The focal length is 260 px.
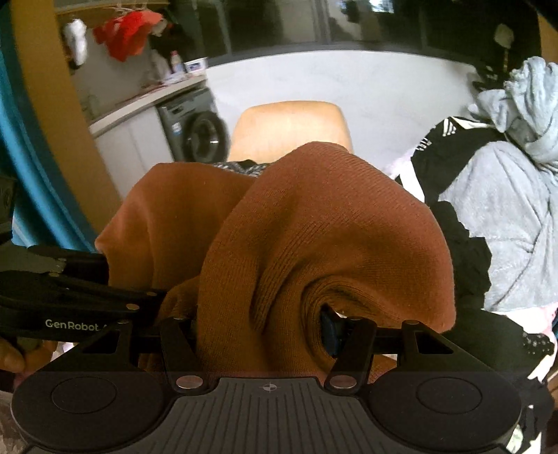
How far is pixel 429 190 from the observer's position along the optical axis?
0.482 meters

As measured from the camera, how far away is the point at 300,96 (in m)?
1.611

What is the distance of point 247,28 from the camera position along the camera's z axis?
1.364 metres

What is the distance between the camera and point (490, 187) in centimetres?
36.2

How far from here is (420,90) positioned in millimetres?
1302

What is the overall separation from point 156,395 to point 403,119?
194.5 centimetres

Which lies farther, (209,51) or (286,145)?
(209,51)

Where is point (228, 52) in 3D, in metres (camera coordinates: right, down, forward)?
(-0.306, -1.420, 1.524)

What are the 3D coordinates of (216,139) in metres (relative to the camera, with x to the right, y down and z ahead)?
(-0.404, -0.794, 1.826)

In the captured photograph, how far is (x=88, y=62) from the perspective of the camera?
1028 mm

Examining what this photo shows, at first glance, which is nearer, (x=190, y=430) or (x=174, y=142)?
(x=190, y=430)

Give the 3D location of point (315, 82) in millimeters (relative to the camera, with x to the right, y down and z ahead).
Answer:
(308, -1113, 1515)

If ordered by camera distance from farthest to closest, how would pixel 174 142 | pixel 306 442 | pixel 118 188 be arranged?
pixel 174 142, pixel 118 188, pixel 306 442

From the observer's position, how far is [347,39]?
127.9 centimetres

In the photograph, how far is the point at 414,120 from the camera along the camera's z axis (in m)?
1.456

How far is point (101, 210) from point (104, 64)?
1.126m

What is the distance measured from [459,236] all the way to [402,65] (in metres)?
1.498

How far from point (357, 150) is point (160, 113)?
4.535ft

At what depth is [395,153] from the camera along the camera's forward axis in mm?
1675

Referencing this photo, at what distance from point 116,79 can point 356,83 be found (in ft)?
5.474

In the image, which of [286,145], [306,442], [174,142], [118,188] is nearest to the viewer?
[306,442]

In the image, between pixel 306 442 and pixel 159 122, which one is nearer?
pixel 306 442

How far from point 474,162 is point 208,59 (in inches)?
76.54
